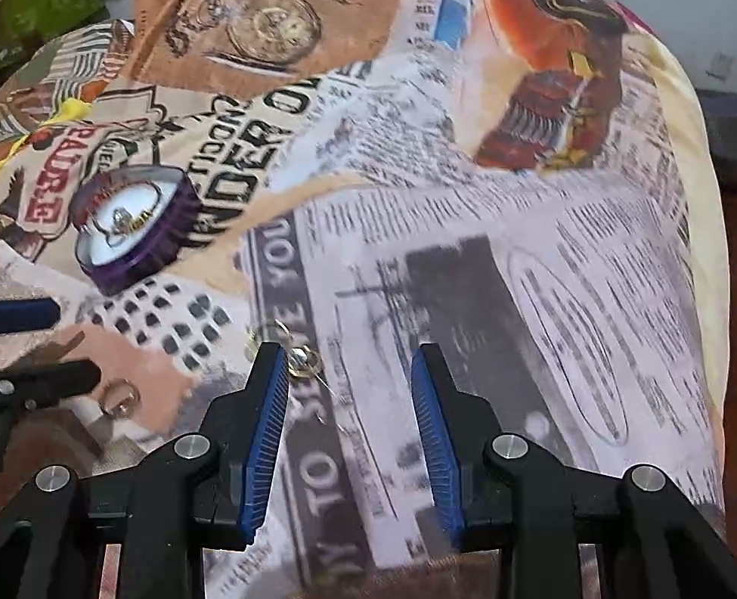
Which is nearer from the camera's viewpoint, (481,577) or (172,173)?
(481,577)

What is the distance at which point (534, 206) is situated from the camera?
29.3 cm

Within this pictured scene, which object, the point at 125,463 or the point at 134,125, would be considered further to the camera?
the point at 134,125

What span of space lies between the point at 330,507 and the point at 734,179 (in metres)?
1.46

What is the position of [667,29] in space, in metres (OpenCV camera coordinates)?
(0.953, -0.792, 1.048)

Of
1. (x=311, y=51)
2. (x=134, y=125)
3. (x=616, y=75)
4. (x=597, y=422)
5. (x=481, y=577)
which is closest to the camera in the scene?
(x=481, y=577)

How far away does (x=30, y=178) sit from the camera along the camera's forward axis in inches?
13.55

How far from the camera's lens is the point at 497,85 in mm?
421

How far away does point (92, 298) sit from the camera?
292 millimetres

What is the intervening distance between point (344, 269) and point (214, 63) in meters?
0.42

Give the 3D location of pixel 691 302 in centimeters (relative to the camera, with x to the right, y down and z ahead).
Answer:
(22.4, 0.9, 26.8)

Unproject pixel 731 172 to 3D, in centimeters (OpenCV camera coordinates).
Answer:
(107.5, -32.7, 102.8)

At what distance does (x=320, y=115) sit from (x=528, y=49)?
0.31 m

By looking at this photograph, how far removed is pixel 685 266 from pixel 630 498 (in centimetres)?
31.6

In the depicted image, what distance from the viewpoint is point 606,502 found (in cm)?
7.0

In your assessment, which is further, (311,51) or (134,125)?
(311,51)

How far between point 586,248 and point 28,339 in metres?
0.38

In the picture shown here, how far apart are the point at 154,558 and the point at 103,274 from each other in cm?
26.4

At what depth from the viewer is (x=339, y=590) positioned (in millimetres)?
149

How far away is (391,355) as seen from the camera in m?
0.24

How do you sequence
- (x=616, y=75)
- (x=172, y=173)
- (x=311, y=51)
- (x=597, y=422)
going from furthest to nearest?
(x=311, y=51) → (x=616, y=75) → (x=172, y=173) → (x=597, y=422)

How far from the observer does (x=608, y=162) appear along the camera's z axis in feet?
1.24

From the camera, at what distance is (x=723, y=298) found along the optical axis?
1.163 ft
